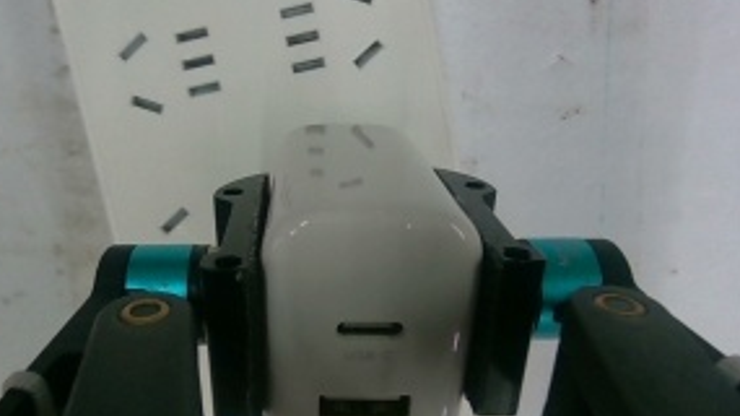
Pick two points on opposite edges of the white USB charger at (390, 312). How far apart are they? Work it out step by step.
True size ≈ 3.2 cm
Opposite edges: (268, 312), (471, 312)
Size in pixels = 471 − 268 = 203 px
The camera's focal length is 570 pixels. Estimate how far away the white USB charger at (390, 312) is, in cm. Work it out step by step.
Distance from the camera = focal length × true size ÷ size in pixels = 570 × 3.2 ÷ 203 = 9.0 cm
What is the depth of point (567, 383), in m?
0.078
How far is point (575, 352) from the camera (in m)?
0.075
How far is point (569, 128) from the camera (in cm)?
16.1
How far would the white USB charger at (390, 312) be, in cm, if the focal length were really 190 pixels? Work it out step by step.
Distance from the camera = focal length × true size ÷ size in pixels = 190 × 3.2 ÷ 203 = 3.0 cm
